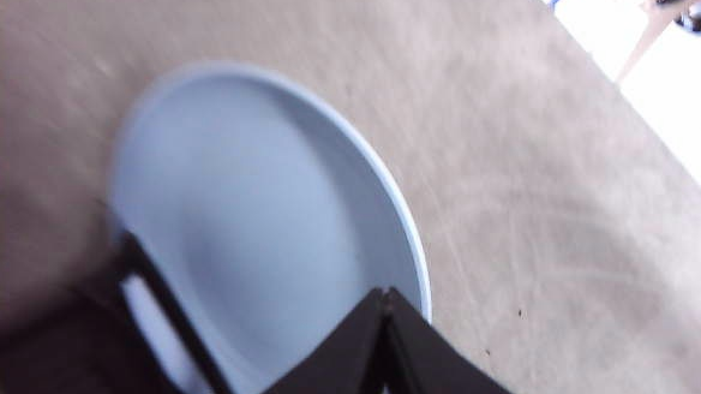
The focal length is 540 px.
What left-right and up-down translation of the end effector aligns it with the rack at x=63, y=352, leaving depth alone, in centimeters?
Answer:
Left: 18.2 centimetres, down: 12.1 centimetres.
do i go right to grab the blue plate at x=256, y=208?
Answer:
No.
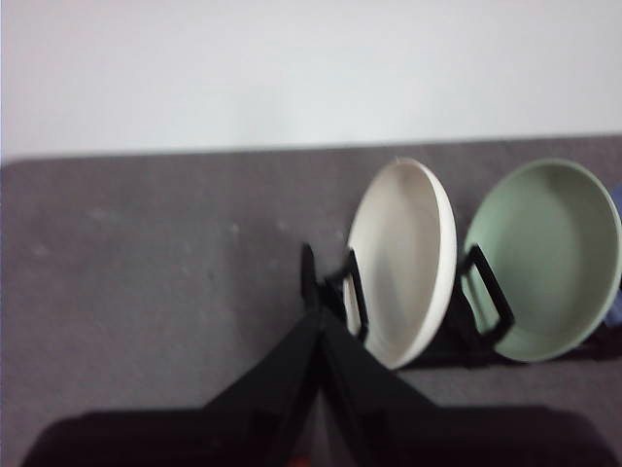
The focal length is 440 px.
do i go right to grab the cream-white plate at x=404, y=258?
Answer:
Yes.
